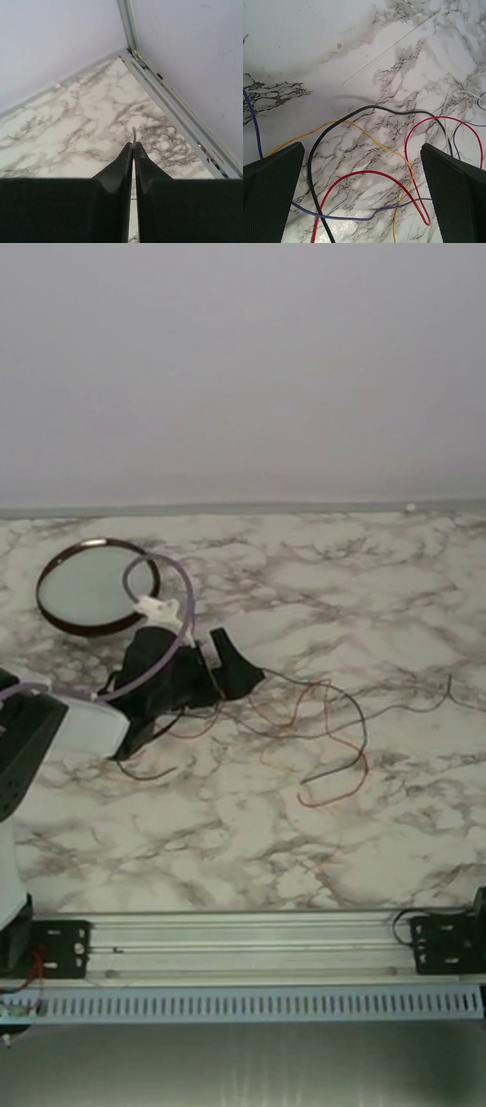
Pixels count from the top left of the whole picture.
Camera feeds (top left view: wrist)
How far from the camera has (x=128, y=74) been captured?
0.617m

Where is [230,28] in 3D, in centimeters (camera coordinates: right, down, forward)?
(16.0, -13.6, 27.7)

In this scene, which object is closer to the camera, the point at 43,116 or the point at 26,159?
the point at 26,159

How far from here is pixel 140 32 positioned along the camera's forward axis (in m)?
0.609

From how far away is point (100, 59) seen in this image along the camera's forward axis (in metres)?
0.689

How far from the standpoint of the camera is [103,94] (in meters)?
0.599

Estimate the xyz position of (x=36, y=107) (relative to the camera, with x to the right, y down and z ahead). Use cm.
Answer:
(-26.4, -4.5, 63.9)

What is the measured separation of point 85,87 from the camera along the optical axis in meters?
0.630

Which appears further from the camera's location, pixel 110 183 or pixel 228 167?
pixel 228 167

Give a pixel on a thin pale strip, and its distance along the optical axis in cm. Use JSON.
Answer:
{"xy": [134, 133], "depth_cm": 49.9}

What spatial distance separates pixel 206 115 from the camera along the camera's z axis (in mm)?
482

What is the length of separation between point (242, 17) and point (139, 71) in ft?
1.303

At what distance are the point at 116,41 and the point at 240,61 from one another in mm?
470

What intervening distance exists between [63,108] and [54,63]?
15.1 centimetres

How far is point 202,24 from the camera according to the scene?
12.89 inches

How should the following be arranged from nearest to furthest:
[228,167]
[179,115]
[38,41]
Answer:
[228,167] → [179,115] → [38,41]

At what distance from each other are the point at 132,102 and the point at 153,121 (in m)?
0.088

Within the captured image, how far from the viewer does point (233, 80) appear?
0.328 metres
